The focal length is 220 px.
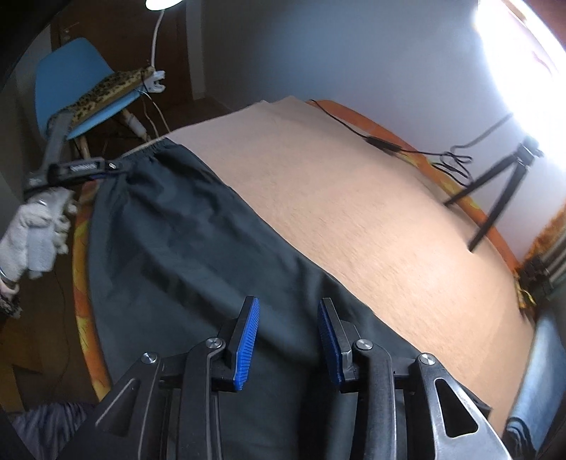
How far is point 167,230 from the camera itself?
0.217 meters

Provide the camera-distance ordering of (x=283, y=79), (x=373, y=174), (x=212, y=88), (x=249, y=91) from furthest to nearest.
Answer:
(x=212, y=88)
(x=249, y=91)
(x=283, y=79)
(x=373, y=174)

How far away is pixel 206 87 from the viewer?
1.147 metres

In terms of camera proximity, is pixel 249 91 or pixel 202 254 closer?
pixel 202 254

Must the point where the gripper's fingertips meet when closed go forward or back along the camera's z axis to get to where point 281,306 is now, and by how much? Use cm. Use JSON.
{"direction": "forward", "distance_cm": 5.3}

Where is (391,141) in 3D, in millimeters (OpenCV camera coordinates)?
(237, -218, 402)

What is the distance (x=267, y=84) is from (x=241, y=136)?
20.73 inches

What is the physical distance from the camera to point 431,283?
24.0 centimetres

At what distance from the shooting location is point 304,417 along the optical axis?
0.131 m

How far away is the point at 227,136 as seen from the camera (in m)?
0.349

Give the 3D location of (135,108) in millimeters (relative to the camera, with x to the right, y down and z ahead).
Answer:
(-558, -497, 566)

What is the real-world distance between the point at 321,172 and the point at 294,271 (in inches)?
7.30

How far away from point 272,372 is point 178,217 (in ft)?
0.614

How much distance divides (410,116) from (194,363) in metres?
0.519

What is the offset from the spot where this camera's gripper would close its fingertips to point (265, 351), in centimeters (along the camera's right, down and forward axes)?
(-1.6, 5.3, 3.1)

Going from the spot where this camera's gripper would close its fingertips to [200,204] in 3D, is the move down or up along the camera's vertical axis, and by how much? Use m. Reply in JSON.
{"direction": "up", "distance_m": 0.079}

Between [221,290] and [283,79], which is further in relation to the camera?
[283,79]

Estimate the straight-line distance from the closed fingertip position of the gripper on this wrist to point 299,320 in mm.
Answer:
57

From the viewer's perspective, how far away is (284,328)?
17.2 cm

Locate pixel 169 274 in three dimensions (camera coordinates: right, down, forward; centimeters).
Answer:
(-11.1, 3.2, 19.1)

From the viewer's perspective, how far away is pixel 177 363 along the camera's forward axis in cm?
6.8

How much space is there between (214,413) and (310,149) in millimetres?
369

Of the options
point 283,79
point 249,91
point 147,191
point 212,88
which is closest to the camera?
point 147,191

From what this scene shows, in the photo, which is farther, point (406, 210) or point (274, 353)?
point (406, 210)

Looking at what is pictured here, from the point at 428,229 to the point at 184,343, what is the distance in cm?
35.1

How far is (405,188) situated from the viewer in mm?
327

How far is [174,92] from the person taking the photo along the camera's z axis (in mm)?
1080
